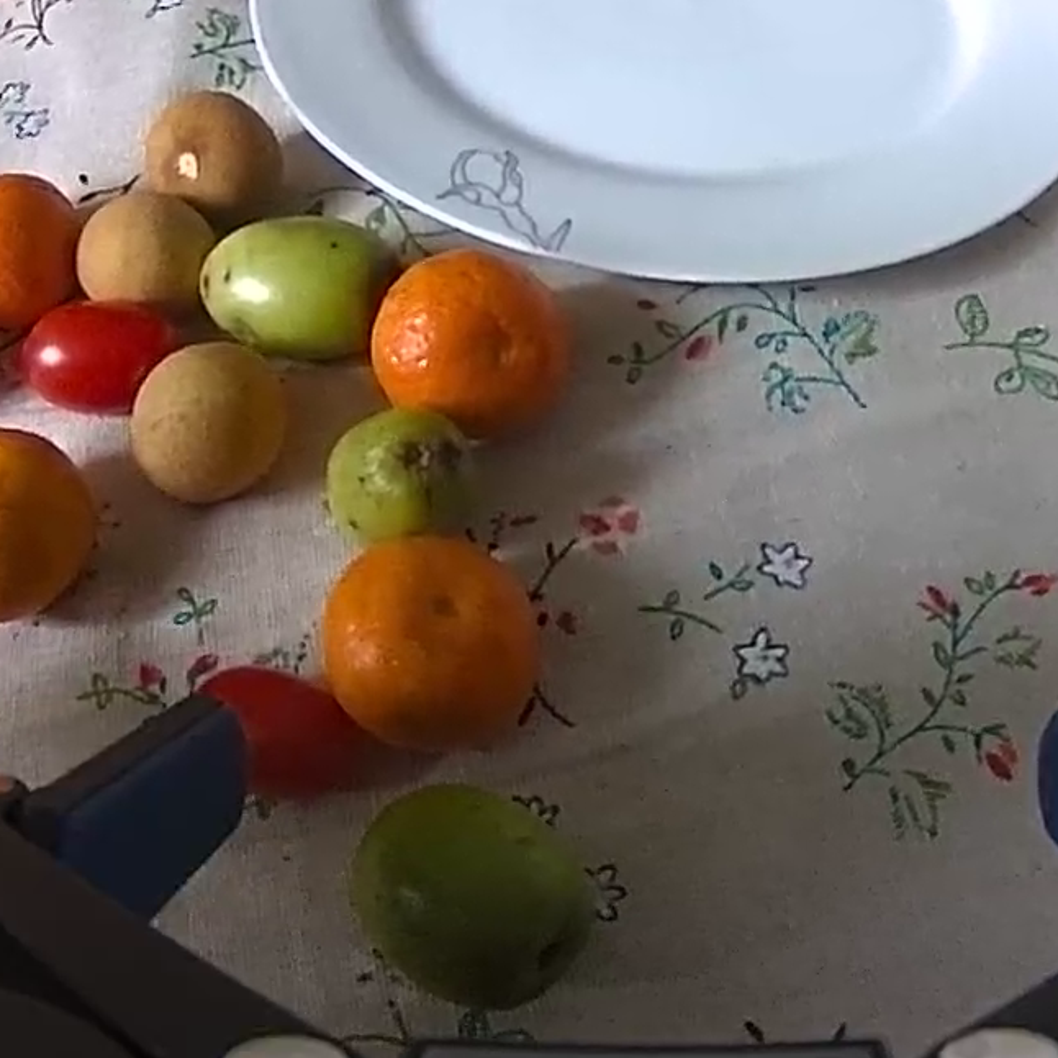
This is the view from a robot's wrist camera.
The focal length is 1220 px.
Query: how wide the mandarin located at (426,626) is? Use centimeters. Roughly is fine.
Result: 3cm
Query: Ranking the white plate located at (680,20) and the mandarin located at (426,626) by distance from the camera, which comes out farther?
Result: the white plate
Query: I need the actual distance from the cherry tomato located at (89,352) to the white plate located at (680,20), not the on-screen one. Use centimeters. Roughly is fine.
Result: 15cm
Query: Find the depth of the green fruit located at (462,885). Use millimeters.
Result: 148mm
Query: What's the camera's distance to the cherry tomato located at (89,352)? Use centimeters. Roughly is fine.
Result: 20cm
